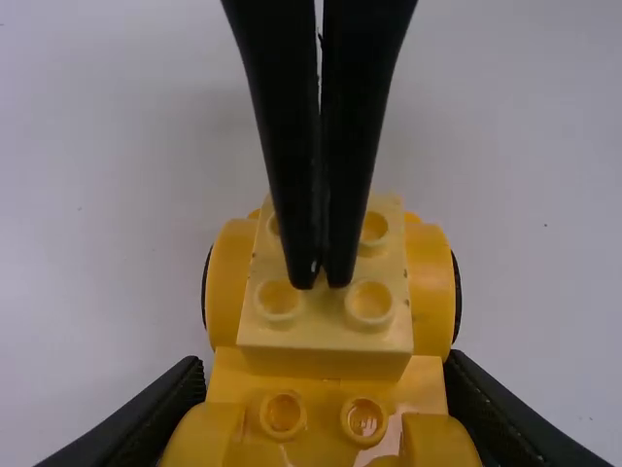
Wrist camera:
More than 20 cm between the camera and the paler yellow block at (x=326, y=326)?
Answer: No
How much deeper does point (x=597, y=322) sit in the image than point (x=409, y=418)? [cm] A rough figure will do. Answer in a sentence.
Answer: Point (x=597, y=322) sits deeper in the scene than point (x=409, y=418), by 4 cm.
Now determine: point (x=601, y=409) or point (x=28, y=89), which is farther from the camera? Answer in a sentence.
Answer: Out of point (x=601, y=409) and point (x=28, y=89), the one further from the camera is point (x=28, y=89).
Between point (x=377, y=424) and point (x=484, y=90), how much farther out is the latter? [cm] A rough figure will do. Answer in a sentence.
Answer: Point (x=484, y=90) sits deeper in the scene than point (x=377, y=424), by 10 cm.
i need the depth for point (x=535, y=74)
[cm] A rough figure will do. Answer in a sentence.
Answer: The distance between the camera and point (x=535, y=74) comes out to 18 cm.
